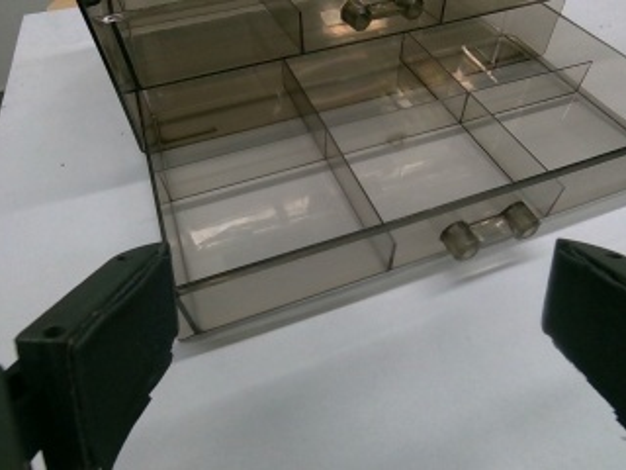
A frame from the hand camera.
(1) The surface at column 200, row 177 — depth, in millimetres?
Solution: I'd say 196 mm.
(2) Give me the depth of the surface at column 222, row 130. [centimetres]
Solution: Depth: 21.2 cm.
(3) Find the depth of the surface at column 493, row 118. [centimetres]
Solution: Close to 18.7 cm.
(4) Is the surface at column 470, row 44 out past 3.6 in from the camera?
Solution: Yes
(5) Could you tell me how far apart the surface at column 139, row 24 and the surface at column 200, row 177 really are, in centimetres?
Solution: Close to 6.6 cm.
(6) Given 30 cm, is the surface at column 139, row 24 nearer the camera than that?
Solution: Yes
